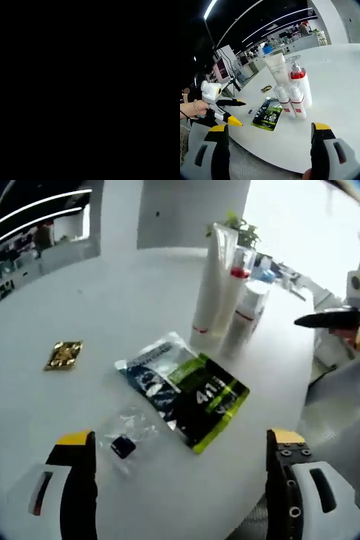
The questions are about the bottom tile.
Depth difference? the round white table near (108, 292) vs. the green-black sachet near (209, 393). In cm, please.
17.0 cm
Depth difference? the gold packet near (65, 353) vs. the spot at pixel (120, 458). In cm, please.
7.9 cm
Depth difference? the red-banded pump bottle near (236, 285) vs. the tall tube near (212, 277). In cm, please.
3.3 cm
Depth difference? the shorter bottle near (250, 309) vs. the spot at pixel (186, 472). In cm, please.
5.0 cm
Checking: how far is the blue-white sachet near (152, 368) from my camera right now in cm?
21.3 cm
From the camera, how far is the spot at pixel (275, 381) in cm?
23.0 cm
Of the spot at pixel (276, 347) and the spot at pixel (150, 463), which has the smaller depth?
the spot at pixel (150, 463)
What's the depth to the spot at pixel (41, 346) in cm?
21.7 cm
